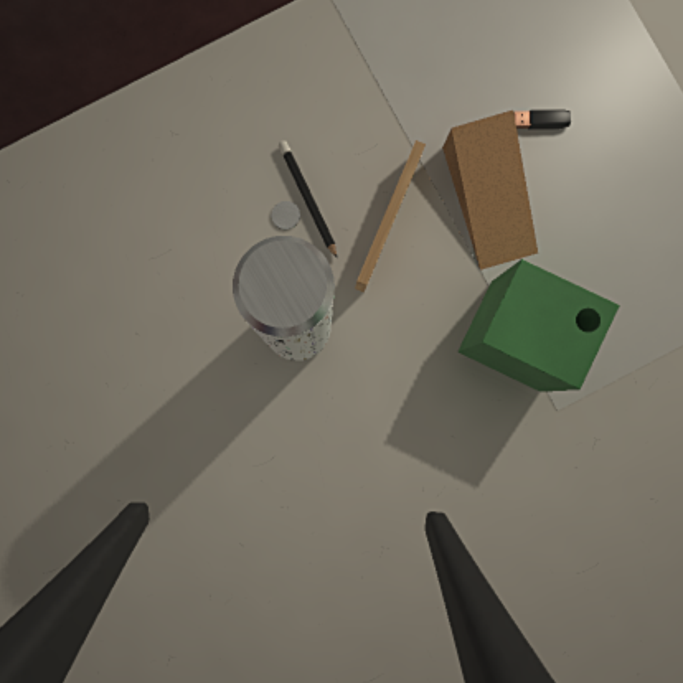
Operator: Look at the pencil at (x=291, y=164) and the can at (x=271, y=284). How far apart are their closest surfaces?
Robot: 3.7 cm.
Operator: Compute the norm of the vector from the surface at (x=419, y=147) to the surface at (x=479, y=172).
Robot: 5.0 cm.
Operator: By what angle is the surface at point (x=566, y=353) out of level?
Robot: 0 deg.
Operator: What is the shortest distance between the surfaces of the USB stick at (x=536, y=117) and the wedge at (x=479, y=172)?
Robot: 1.0 cm.
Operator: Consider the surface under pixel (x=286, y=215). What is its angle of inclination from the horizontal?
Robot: 0 deg.
